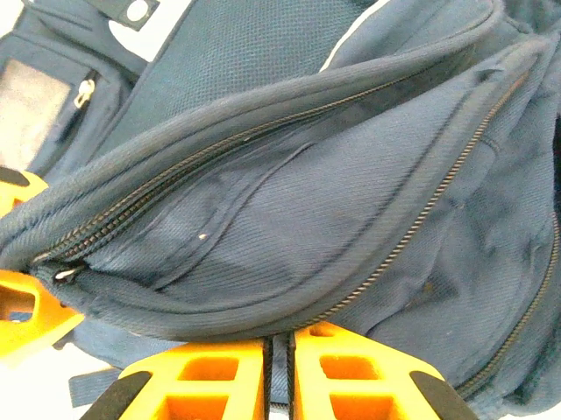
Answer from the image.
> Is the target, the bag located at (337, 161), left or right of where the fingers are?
Right, I think.
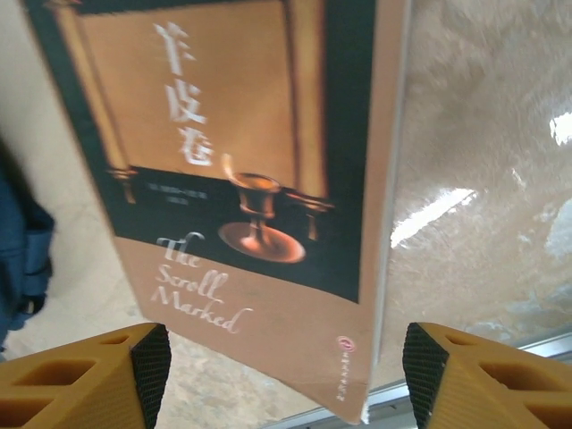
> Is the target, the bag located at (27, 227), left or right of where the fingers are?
Left, I think.
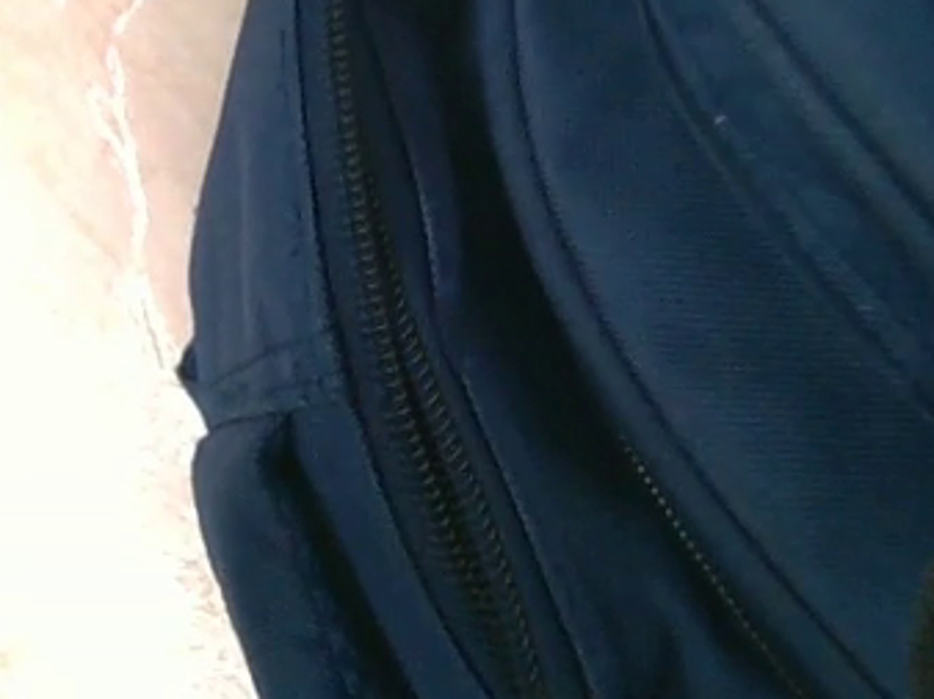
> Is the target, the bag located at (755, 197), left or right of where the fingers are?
Right, I think.
